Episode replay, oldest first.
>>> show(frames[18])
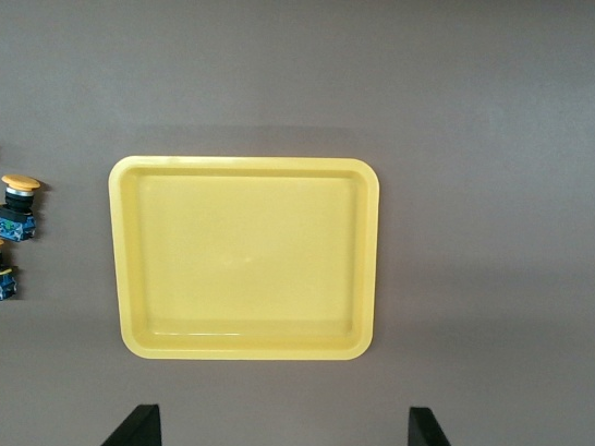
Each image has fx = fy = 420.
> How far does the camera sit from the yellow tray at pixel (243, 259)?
566 mm
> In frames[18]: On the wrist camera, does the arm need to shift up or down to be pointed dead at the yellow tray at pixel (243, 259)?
up
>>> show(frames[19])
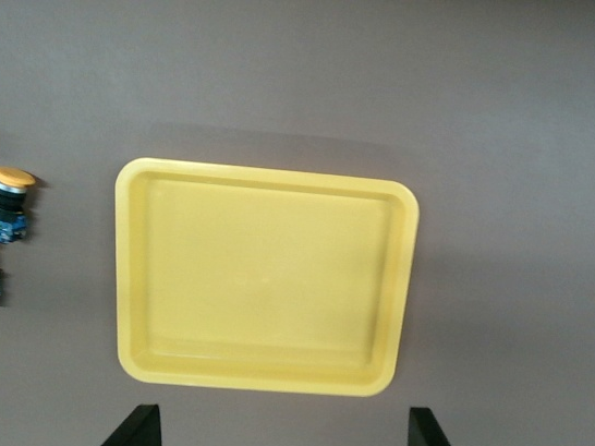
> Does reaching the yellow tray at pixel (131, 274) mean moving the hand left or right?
left
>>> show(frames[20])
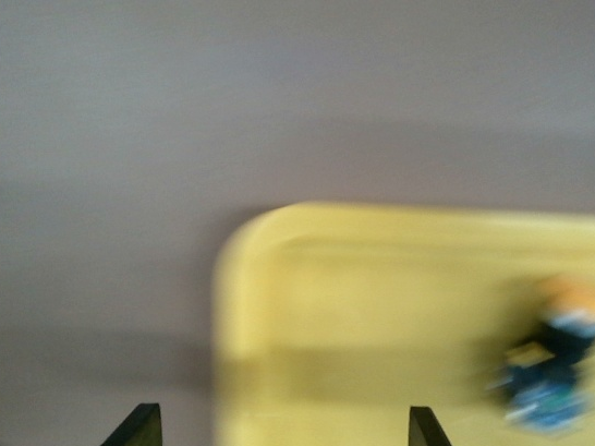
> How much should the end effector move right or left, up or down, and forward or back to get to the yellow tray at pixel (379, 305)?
45 mm to the right, 29 mm up, 67 mm forward
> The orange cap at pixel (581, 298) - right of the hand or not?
yes
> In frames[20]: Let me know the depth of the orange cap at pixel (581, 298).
220 mm
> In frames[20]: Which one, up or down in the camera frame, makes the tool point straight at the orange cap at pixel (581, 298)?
up
